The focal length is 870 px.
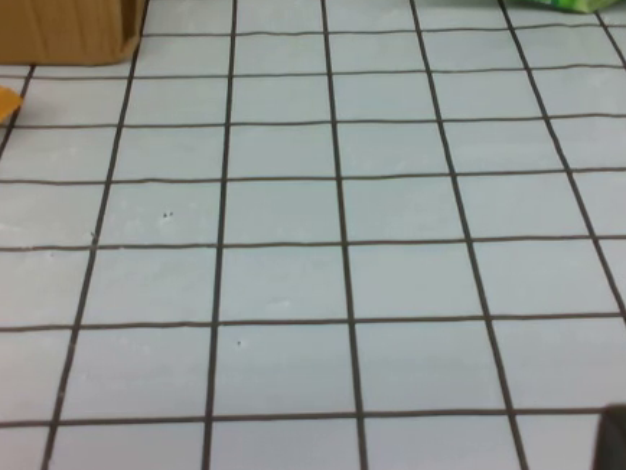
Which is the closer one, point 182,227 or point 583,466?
point 583,466

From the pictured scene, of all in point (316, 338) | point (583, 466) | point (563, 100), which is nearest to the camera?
point (583, 466)

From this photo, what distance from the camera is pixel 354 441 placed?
0.943 feet

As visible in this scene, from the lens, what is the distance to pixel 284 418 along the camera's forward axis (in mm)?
293

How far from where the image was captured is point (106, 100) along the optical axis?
414mm

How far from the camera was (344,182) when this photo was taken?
14.88 inches

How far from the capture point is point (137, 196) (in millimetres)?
367

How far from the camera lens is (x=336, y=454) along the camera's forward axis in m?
0.284

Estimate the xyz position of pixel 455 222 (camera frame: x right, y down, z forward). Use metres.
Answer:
(0.059, -0.005, 0.362)

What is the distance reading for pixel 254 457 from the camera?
0.926ft

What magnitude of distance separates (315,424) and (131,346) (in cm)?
7.2

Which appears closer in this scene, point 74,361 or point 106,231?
point 74,361

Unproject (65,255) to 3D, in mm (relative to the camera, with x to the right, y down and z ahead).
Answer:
(-97, 8, 342)

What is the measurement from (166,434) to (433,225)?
0.461 feet

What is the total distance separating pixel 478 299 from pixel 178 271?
0.116 m

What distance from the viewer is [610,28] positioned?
1.549 feet

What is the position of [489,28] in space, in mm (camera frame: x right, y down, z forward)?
(94, -111, 469)

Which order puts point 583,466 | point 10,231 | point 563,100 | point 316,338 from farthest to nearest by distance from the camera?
point 563,100 → point 10,231 → point 316,338 → point 583,466

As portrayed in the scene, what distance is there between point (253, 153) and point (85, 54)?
4.11 inches

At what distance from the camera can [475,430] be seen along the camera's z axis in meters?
0.293

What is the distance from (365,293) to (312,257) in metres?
0.027

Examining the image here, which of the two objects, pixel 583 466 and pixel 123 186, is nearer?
pixel 583 466

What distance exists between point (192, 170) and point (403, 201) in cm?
9.2
